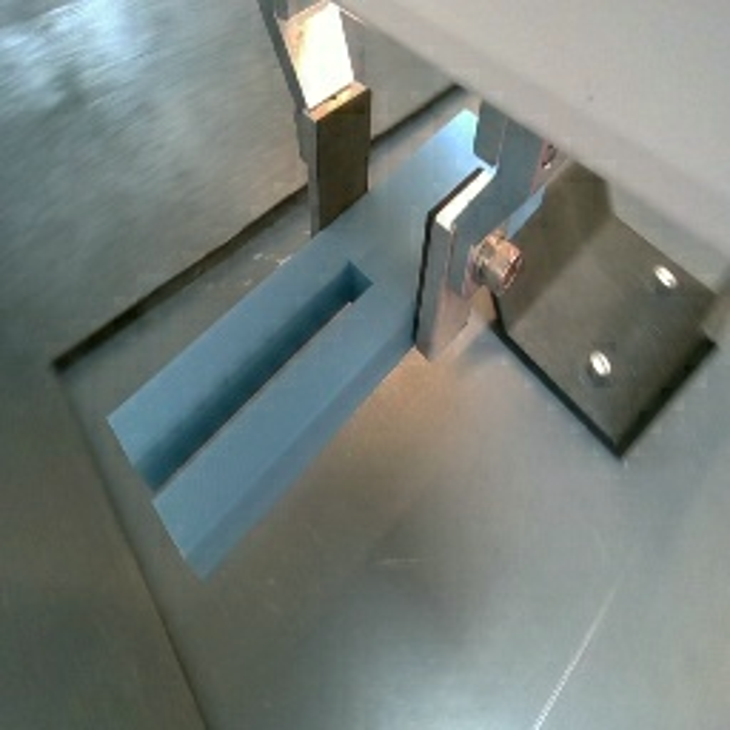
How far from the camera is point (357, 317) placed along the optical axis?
5.35 inches

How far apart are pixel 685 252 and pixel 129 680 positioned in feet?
1.20

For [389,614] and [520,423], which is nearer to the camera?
[389,614]

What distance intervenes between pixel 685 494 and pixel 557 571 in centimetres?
7.9

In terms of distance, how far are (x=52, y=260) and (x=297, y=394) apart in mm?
188

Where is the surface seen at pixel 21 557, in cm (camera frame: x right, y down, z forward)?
(-12.2, 5.2, 16.1)

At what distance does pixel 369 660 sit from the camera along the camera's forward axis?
0.615 ft

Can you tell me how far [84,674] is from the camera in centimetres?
15.1

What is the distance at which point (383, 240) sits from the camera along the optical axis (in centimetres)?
15.0

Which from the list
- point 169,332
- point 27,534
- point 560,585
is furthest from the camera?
point 169,332

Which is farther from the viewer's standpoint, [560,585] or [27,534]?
[560,585]

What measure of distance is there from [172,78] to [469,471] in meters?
0.24

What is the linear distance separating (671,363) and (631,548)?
0.09 m

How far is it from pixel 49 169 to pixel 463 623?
0.873ft

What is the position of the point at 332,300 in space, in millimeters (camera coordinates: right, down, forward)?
(-8, -16, 145)

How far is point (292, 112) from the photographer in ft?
0.97

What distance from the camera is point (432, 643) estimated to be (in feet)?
0.63

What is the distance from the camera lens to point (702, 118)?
54mm

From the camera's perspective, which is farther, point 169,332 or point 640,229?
point 640,229

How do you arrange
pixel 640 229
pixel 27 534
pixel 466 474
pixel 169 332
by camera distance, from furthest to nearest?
pixel 640 229 > pixel 169 332 > pixel 466 474 > pixel 27 534

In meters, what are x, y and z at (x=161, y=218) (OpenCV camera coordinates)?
(-0.114, -0.065, 0.259)

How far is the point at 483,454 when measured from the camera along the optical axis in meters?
0.23

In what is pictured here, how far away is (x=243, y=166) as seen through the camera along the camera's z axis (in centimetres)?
28.1
